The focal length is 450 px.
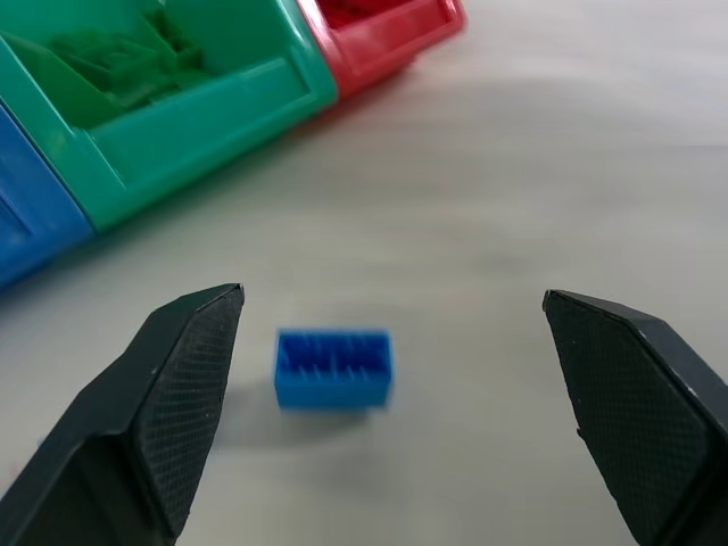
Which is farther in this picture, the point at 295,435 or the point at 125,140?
the point at 125,140

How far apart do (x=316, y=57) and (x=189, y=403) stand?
197 mm

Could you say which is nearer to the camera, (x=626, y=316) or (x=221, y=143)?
(x=626, y=316)

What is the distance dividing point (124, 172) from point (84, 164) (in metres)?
0.01

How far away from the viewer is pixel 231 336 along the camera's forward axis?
0.09 m

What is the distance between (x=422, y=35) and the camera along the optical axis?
0.27 metres

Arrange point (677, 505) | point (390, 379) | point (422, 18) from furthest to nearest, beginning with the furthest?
point (422, 18), point (390, 379), point (677, 505)

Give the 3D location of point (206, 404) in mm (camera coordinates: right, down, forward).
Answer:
(-27, 23, 77)

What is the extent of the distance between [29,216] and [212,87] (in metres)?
0.09

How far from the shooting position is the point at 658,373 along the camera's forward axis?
65mm

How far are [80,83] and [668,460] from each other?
0.23 meters

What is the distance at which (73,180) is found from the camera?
5.96 inches

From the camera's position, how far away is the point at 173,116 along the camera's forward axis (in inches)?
6.96

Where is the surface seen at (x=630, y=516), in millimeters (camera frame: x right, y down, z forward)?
(42, 38, 70)

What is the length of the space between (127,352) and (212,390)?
1.9 cm

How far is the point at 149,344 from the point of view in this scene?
6.8cm

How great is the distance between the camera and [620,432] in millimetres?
73

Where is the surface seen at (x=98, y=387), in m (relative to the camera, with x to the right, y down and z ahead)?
(-0.037, 0.016, 0.061)

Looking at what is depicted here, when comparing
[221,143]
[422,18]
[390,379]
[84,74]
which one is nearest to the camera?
[390,379]

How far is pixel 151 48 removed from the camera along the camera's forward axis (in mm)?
250

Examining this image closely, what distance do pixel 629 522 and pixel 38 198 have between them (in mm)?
178

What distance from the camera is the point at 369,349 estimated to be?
0.13 metres

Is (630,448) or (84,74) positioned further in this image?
(84,74)
